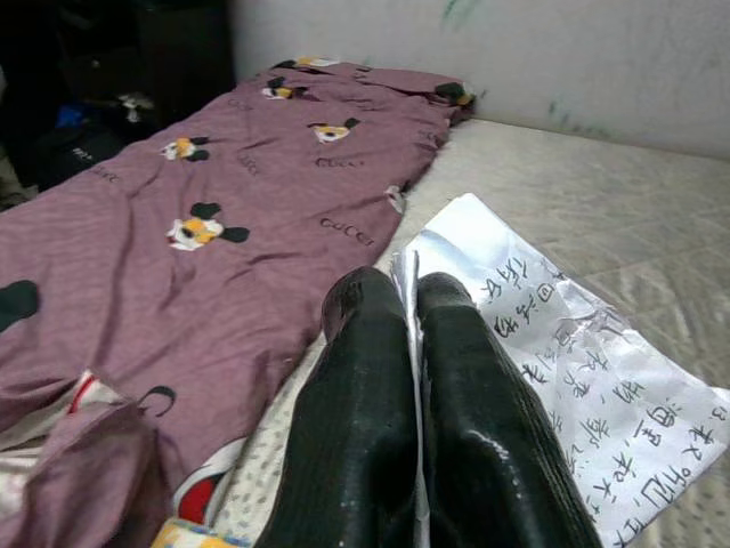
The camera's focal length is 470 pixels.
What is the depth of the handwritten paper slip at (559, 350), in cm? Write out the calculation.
True size ≈ 8.4 cm
Endpoints: (436, 215), (684, 488)
Size in the image = √((684 - 436)² + (488 - 215)²) = 369 px
Depth = focal length × true size / size in the image = 470 × 8.4 / 369 = 10.7 cm
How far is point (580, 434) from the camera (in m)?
0.110
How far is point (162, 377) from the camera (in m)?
0.507
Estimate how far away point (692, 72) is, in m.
1.077
